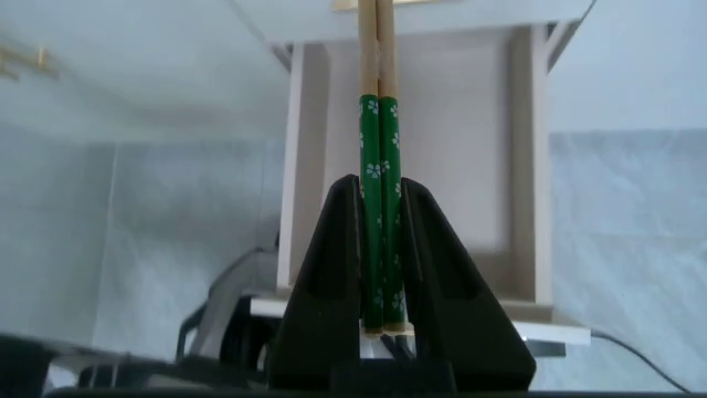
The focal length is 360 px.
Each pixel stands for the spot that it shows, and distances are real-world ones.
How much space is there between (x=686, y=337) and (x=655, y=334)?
6.0 cm

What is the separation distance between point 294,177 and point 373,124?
1.294 ft

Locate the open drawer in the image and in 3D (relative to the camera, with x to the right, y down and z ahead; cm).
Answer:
(309, 166), at (-6.7, -5.0, 56.6)

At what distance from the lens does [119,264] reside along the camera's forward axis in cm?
117.6

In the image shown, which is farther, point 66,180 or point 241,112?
point 66,180

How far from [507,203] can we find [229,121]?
585 mm

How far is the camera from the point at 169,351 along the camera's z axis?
1.137m

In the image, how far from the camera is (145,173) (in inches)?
45.39

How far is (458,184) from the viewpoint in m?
0.611

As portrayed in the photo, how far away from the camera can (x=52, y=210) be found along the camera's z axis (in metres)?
1.007

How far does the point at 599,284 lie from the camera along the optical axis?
879mm

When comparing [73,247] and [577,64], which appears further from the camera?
[73,247]

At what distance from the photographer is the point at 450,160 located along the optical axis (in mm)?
617

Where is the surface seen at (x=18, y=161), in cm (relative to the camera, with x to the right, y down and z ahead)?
(-85.9, -9.3, 91.8)

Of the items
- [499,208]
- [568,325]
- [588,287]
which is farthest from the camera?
[588,287]

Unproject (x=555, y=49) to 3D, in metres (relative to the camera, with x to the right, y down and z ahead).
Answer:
(0.285, -0.210, 0.506)

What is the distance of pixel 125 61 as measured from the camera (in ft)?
1.717

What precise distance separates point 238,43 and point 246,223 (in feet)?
2.205
